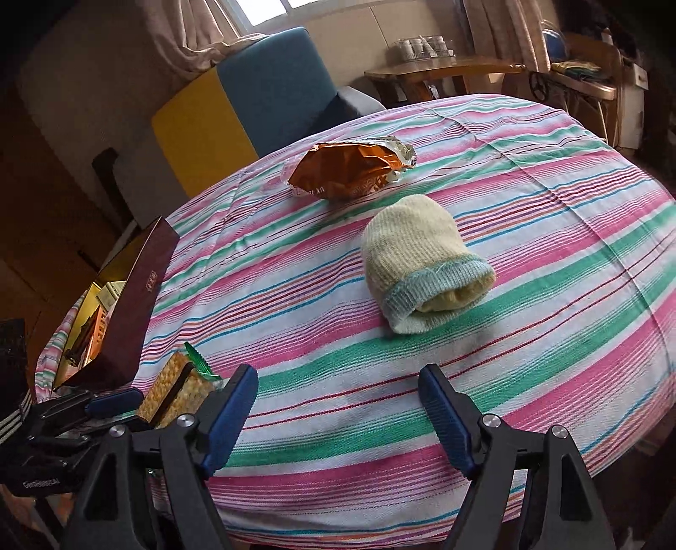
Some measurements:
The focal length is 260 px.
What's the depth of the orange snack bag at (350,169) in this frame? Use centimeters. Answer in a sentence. From the look of it, the orange snack bag at (350,169) is 20 cm from the camera.
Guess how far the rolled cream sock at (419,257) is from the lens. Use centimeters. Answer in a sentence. The z-distance from the camera to the rolled cream sock at (419,257) is 12 cm.
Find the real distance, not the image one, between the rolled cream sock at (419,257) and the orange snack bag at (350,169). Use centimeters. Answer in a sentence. Taking depth into account, the rolled cream sock at (419,257) and the orange snack bag at (350,169) are 12 cm apart.
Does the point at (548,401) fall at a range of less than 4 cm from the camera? nope
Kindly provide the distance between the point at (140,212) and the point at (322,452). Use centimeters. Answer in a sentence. The point at (322,452) lies at a distance from the point at (140,212) of about 141 cm.
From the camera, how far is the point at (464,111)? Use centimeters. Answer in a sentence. The point at (464,111) appears at a camera distance of 30 cm.
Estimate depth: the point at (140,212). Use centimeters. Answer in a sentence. In camera coordinates, the point at (140,212) has a depth of 98 cm.
